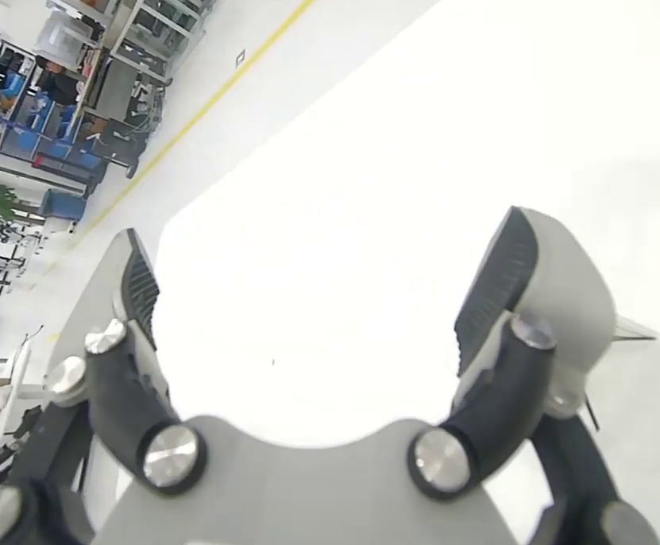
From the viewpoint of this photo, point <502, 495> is 11.4 in away.
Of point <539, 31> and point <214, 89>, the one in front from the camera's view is point <539, 31>.
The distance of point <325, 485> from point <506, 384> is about 1.5 in.
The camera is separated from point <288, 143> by 22.2 in.
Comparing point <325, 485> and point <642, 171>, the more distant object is point <642, 171>.
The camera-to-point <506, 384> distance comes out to 3.0 in.
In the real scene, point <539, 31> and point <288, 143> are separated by 14.6 in, point to point.
